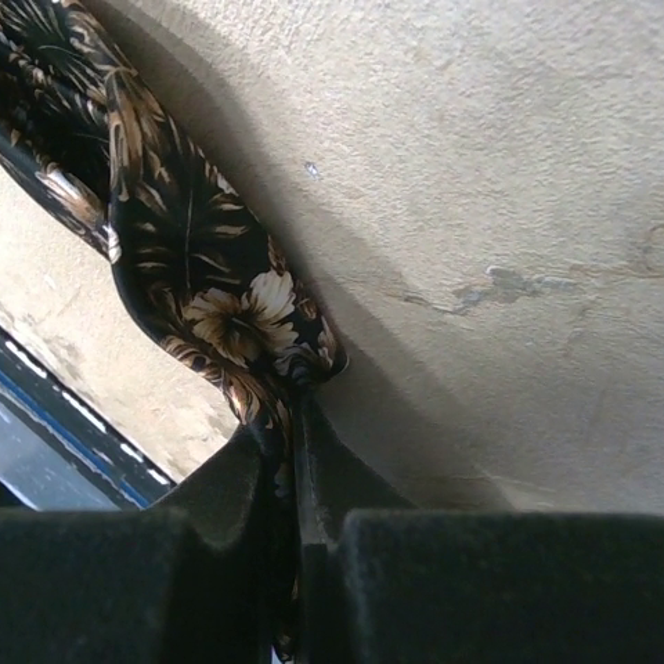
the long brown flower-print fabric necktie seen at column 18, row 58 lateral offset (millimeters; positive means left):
53
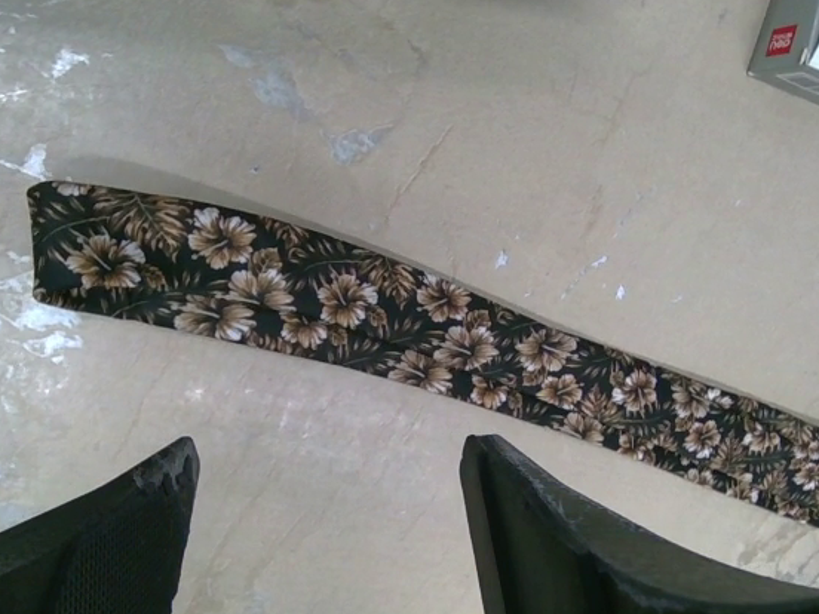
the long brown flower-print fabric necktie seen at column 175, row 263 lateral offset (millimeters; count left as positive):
67
